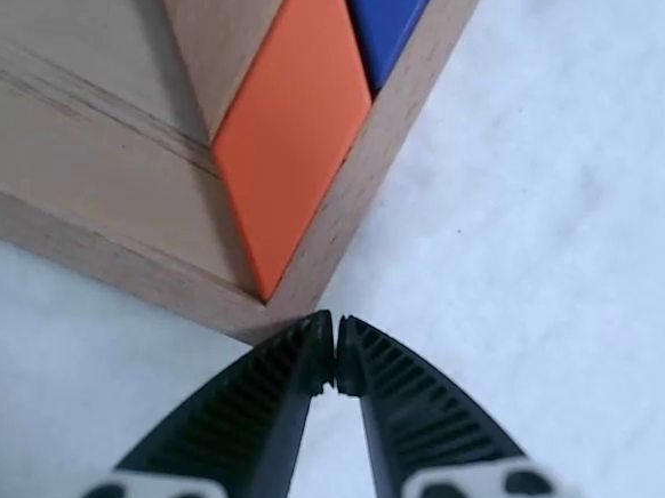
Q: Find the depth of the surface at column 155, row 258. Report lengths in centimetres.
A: Estimated at 11.1 centimetres.
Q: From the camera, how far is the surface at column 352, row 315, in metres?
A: The camera is 0.120 metres from the surface at column 352, row 315.
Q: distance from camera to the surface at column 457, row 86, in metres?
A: That's 0.118 metres.
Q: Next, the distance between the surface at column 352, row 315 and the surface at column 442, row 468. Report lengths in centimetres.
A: Roughly 4.8 centimetres in a straight line.
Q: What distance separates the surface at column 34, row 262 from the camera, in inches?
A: 4.5 inches from the camera.
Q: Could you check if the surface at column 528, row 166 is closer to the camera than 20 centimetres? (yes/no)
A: yes
